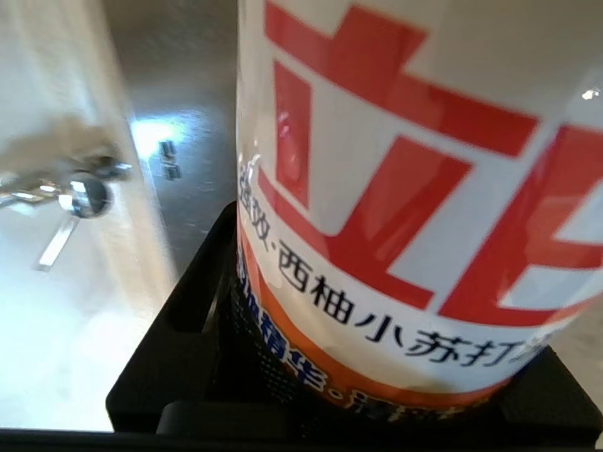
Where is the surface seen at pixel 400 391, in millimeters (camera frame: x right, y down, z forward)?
(15, 25, 62)

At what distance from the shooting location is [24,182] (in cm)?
42.4

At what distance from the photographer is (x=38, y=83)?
17.94 inches

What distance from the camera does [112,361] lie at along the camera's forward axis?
67.7 centimetres

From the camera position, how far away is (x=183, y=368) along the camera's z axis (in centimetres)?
7.2

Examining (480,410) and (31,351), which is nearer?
(480,410)

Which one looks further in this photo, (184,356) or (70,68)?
(70,68)

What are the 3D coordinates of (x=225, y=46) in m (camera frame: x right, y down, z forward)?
(-0.086, -0.204, 0.465)

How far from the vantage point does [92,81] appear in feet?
1.490

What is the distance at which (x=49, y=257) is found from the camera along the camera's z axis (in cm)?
54.4

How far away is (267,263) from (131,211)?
53.7 centimetres

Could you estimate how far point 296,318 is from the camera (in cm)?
6.2

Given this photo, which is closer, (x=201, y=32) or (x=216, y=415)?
(x=216, y=415)

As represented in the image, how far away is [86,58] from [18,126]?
11.5 centimetres

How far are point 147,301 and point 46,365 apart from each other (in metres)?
0.172

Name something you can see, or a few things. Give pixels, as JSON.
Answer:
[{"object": "dish soap bottle", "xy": [423, 188]}]

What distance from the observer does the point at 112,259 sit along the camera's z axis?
602 millimetres

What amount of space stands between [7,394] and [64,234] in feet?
0.872
